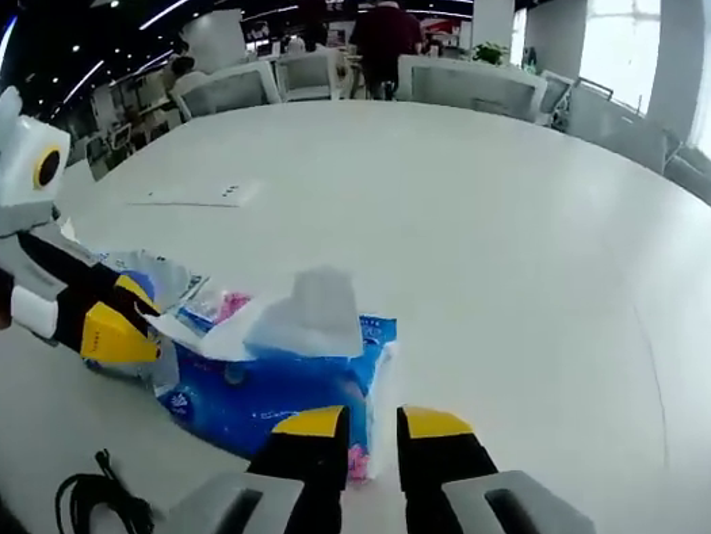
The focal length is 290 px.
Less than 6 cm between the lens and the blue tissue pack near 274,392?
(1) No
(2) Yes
1
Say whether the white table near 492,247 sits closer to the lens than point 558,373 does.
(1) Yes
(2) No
2
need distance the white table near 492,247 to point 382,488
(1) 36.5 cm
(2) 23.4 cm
2
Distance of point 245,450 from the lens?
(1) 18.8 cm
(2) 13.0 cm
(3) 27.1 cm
2
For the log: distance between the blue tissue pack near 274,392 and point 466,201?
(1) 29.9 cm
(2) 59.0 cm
1
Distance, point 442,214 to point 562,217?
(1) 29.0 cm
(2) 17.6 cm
2
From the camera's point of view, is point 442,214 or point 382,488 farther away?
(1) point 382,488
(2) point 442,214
2
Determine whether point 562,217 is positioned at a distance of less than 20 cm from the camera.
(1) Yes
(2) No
2
